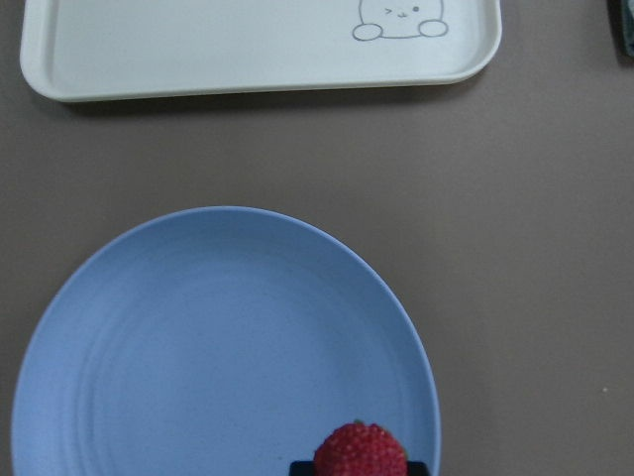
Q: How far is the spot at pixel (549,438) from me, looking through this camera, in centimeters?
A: 24.7 cm.
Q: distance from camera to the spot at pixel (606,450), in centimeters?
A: 24.4 cm.
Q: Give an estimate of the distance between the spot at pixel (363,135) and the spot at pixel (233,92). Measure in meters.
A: 0.086 m.
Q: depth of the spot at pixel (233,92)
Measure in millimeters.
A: 290 mm.
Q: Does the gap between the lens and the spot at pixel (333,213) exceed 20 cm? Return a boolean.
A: True
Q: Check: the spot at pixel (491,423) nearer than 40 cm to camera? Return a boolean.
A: True
